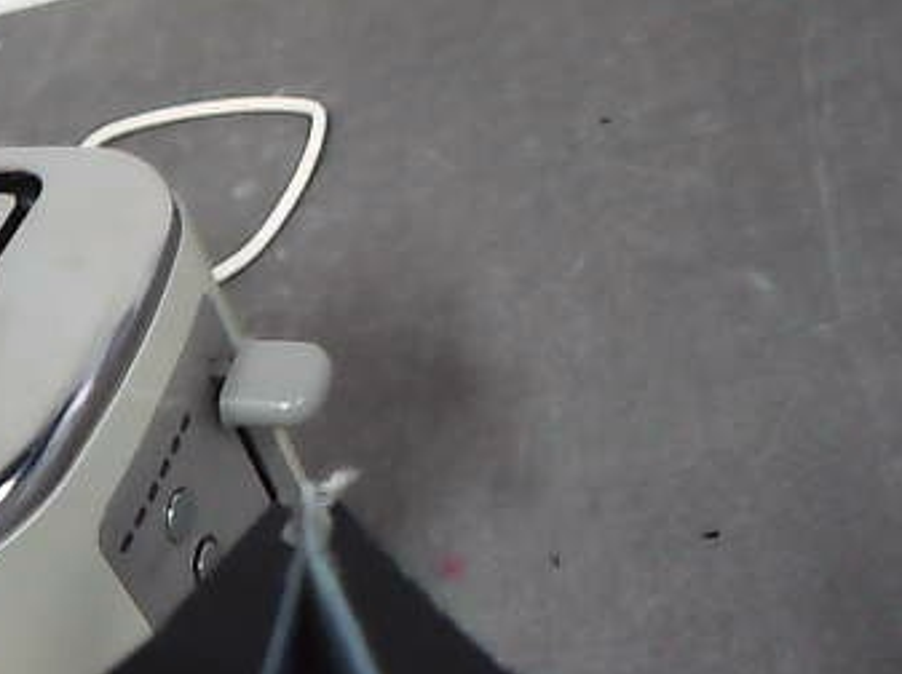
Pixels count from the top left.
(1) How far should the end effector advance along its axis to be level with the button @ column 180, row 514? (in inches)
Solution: 6.1 inches
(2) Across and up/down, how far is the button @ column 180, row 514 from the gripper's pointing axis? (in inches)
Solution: left 1.5 inches / down 3.7 inches
